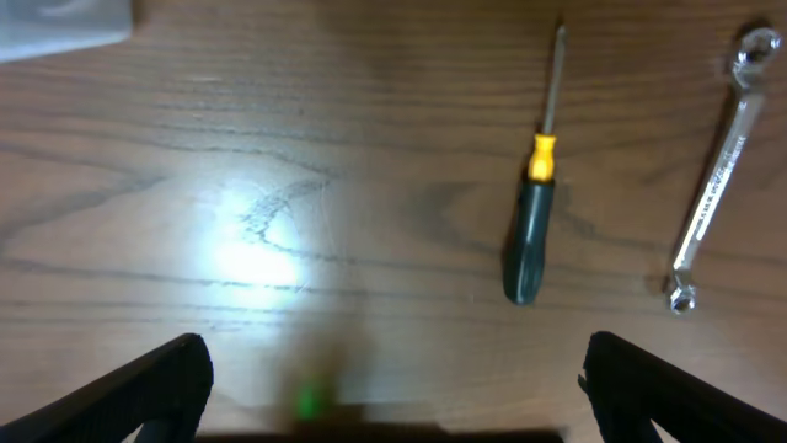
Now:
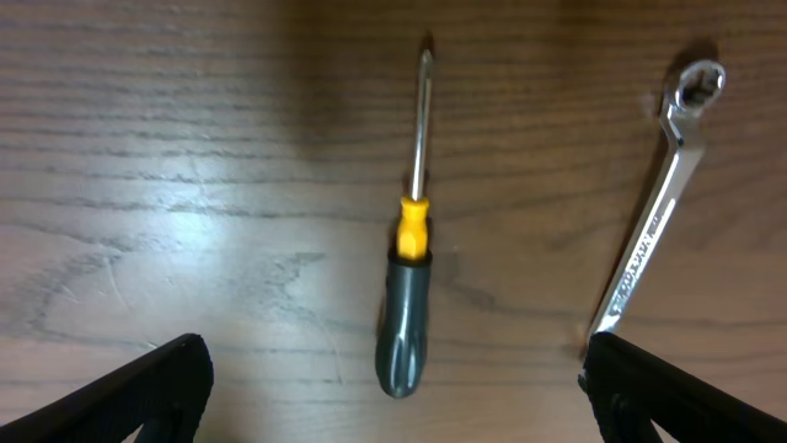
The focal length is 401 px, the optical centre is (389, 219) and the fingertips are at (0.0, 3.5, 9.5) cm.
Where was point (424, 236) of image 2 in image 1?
[552, 163]
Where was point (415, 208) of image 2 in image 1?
[546, 140]
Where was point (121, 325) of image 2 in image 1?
[315, 239]
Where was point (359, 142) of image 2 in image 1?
[503, 94]
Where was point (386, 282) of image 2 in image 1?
[517, 204]
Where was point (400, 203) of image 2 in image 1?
[533, 139]
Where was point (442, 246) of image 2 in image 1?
[558, 177]
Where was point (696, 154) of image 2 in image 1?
[758, 103]
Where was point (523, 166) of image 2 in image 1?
[621, 114]
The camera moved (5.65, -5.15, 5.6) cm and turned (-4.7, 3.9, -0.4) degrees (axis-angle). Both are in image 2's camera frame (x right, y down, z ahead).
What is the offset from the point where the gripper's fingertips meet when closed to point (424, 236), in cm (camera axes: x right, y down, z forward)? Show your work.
Match in image 1: (552, 163)
Lens distortion: small
Without the rotation = (552, 163) rotated by (4.7, -3.9, 0.4) degrees = (524, 132)
Shift in y = 132 − 236 = -104 px
Pixels from centre = 132 − 219 = -87 px
Depth = (focal length × move down − pixels from centre × move ahead) / shift = (401 × (-5.15) − (-87) × 5.6) / (-104) = (-2065.15 − (-487.2)) / (-104) = -1577.95 / (-104) = 15.2 cm
Right of the camera = (x − centre x) × depth / focal length = (424 − 389) × 15.2 / 401 = 1.3 cm
Down from the camera = (y − centre y) × depth / focal length = (236 − 219) × 15.2 / 401 = 0.6 cm
From the fingertips = (right, down, depth) − fingertips = (1.3, 0.6, 15.2) − (0.0, 3.5, 9.5) = (1.3, -2.9, 5.7) cm
Between the fingers? no
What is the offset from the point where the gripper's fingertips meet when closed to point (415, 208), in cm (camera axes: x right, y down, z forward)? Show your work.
Match in image 1: (546, 140)
Lens distortion: small
Without the rotation = (546, 140) rotated by (4.7, -3.9, 0.4) degrees = (519, 109)
Shift in x = 519 − 415 = 104 px
Pixels from centre = 519 − 389 = 130 px
Depth = (focal length × move right − pixels from centre × move ahead) / shift = (401 × 5.65 − 130 × 5.6) / 104 = (2265.65 − 728) / 104 = 1537.65 / 104 = 14.8 cm
Right of the camera = (x − centre x) × depth / focal length = (415 − 389) × 14.8 / 401 = 1.0 cm
Down from the camera = (y − centre y) × depth / focal length = (208 − 219) × 14.8 / 401 = -0.4 cm
From the fingertips = (right, down, depth) − fingertips = (1.0, -0.4, 14.8) − (0.0, 3.5, 9.5) = (1.0, -3.9, 5.3) cm
Between the fingers? no
